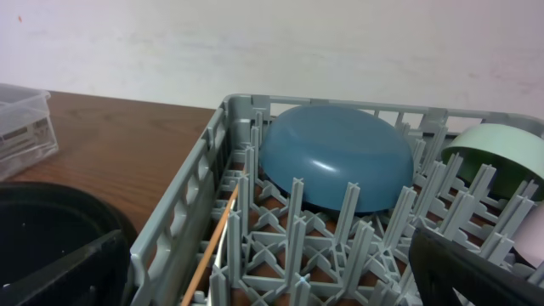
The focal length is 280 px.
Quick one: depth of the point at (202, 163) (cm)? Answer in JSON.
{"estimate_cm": 31.1}
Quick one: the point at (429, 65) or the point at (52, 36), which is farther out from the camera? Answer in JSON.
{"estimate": "point at (52, 36)"}
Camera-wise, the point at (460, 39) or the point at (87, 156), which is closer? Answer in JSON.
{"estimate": "point at (87, 156)"}
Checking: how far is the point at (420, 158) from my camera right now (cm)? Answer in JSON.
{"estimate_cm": 40.5}
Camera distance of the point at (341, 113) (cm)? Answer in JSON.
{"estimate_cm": 37.4}
